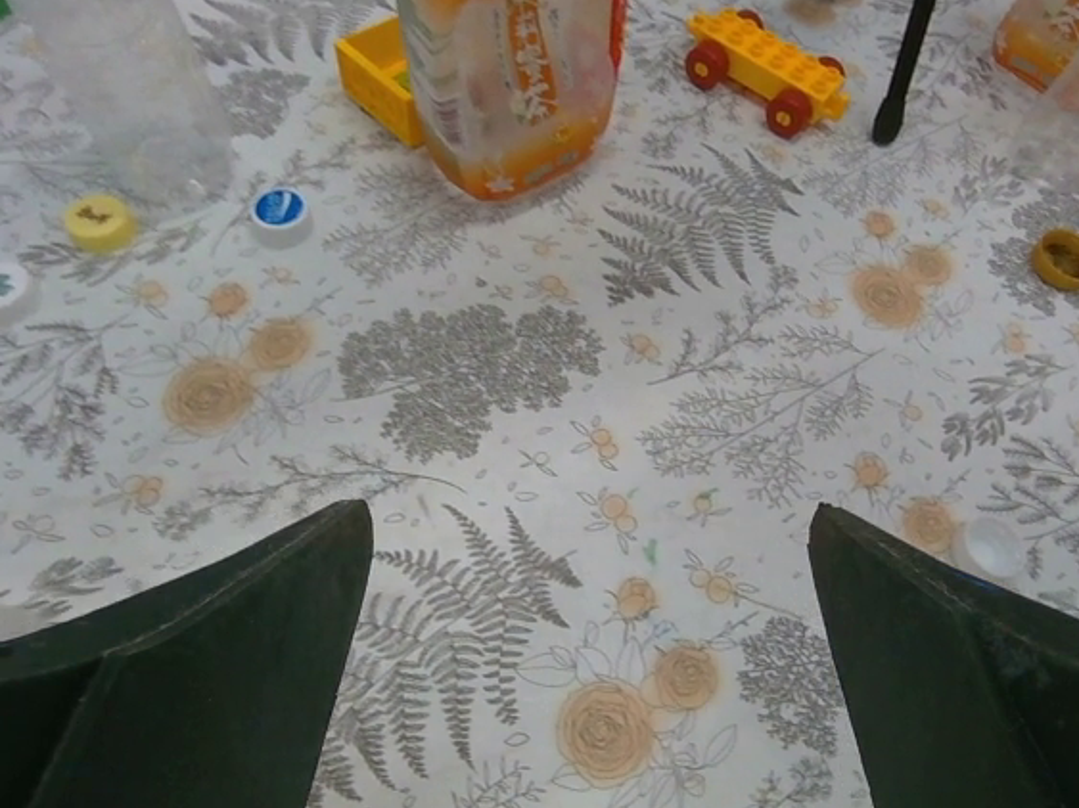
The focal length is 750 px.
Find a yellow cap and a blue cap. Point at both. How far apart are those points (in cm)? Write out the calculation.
Yellow cap: at (100, 219), depth ≈ 37.8 cm
Blue cap: at (280, 209), depth ≈ 39.0 cm
Offset across the image ≈ 8.8 cm
Depth offset = 39.0 − 37.8 = 1.2 cm
Straight-line distance = √(offset across the image² + depth offset²) = √(8.8² + 1.2²) = 8.9 cm
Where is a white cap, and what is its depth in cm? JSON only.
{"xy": [991, 544], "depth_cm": 36.8}
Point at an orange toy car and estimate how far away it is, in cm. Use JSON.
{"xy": [765, 67], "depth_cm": 47.5}
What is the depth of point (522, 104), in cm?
37.9
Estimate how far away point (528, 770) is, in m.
0.297
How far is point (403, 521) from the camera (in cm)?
33.7
